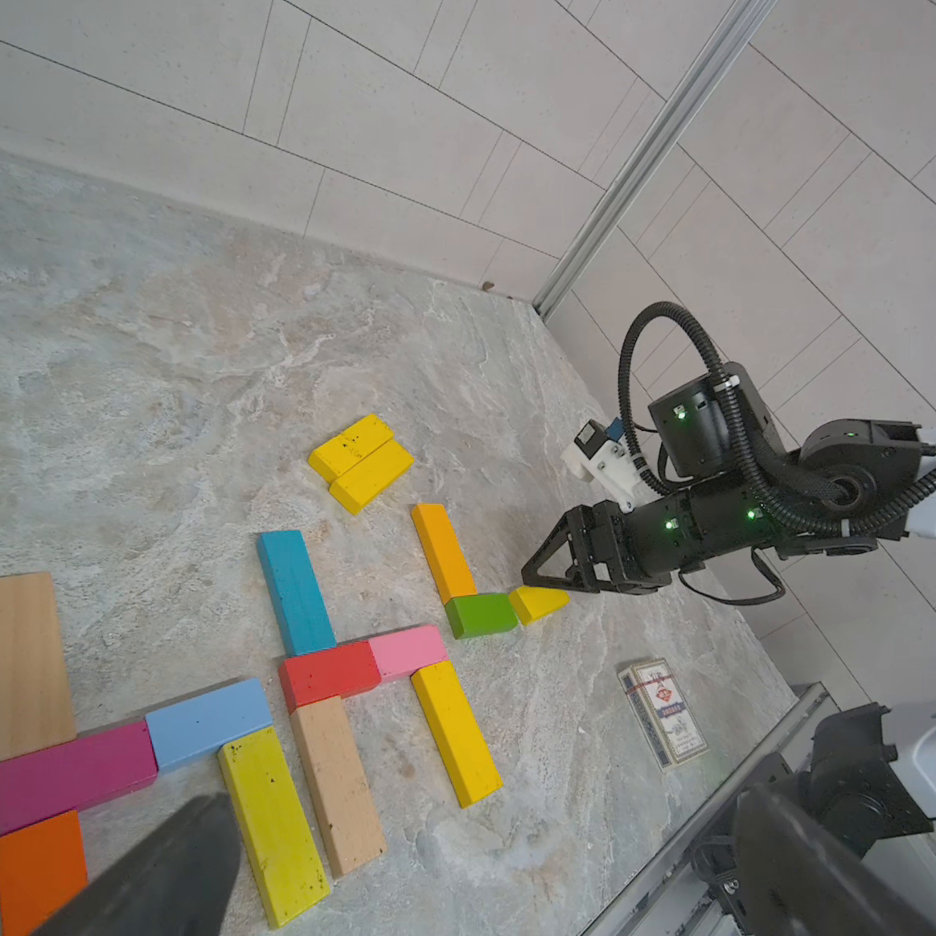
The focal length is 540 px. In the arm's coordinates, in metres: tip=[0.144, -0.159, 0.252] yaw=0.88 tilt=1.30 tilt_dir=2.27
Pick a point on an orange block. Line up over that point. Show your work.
Orange block: at (41, 859)
Where the gripper would land: below the image
Offset right in the image ~ -0.077 m
Offset up in the image ~ 0.031 m
Image right, in the arm's axes = (cos(yaw), sin(yaw)) = (cos(0.88), sin(0.88)) = (0.637, 0.771)
Image up, in the arm's axes = (-sin(yaw), cos(yaw)) = (-0.771, 0.637)
Move = offset right * image right + offset up * image up = -0.077 * (0.637, 0.771) + 0.031 * (-0.771, 0.637) = (-0.073, -0.040) m
Goal = tip + move = (0.144, -0.159) + (-0.073, -0.040) = (0.071, -0.199) m
Distance to move = sqrt((-0.073)**2 + (-0.040)**2) = 0.083 m
Lined up to begin with (within 0.02 m)? 0.083 >= 0.02, so no
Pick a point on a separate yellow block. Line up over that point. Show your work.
Separate yellow block: at (336, 457)
Where the gripper would land: below the image
Offset right in the image ~ -0.004 m
Offset up in the image ~ 0.316 m
Image right, in the arm's axes = (cos(yaw), sin(yaw)) = (cos(0.88), sin(0.88)) = (0.637, 0.771)
Image up, in the arm's axes = (-sin(yaw), cos(yaw)) = (-0.771, 0.637)
Move = offset right * image right + offset up * image up = -0.004 * (0.637, 0.771) + 0.316 * (-0.771, 0.637) = (-0.246, 0.198) m
Goal = tip + move = (0.144, -0.159) + (-0.246, 0.198) = (-0.102, 0.039) m
Distance to move = sqrt((-0.246)**2 + 0.198**2) = 0.316 m
Lined up to begin with (within 0.02 m)? 0.316 >= 0.02, so no
